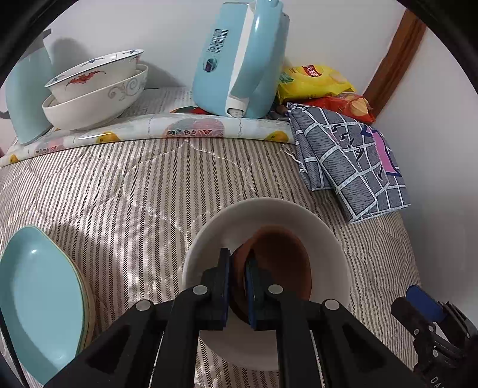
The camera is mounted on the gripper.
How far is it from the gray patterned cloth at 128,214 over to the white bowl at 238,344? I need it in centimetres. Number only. 15.5
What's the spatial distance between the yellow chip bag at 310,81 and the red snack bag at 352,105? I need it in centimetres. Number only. 9.4
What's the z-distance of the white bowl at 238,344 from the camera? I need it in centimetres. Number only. 9.3
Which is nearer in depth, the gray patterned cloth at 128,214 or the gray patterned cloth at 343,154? gray patterned cloth at 128,214
